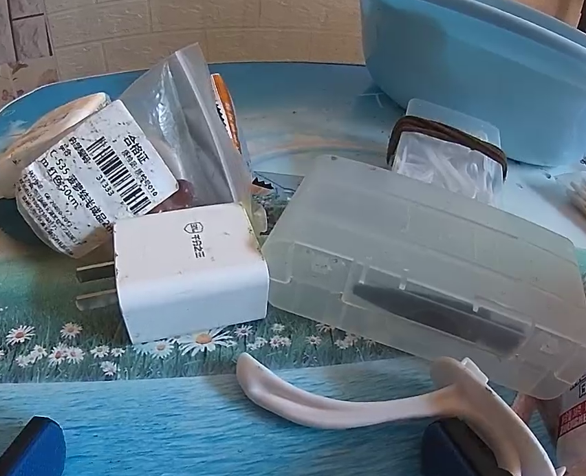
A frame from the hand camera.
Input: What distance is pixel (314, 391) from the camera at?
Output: 11.9 cm.
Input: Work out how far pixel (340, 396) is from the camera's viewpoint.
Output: 11.9 cm.
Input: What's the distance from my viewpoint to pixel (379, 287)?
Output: 11.9 cm.
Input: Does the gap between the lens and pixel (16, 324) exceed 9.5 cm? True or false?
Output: True.
